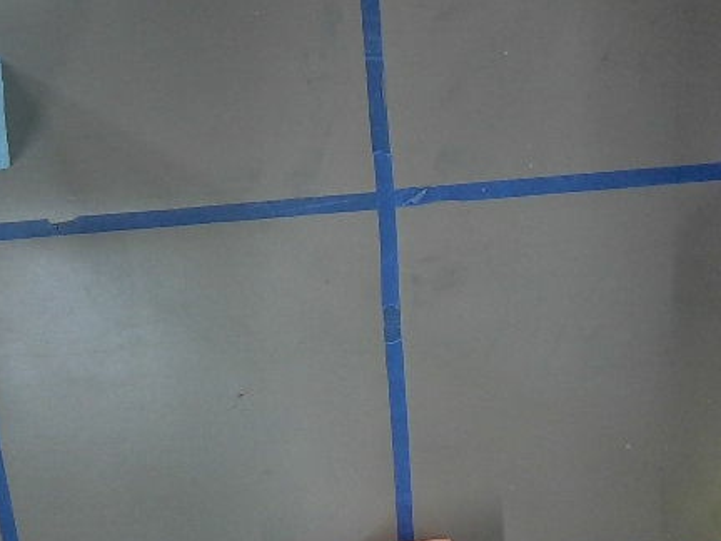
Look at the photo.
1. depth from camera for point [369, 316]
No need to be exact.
18 inches
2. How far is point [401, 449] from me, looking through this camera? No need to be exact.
18 inches
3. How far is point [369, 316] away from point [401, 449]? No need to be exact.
3 inches
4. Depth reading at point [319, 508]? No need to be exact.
19 inches
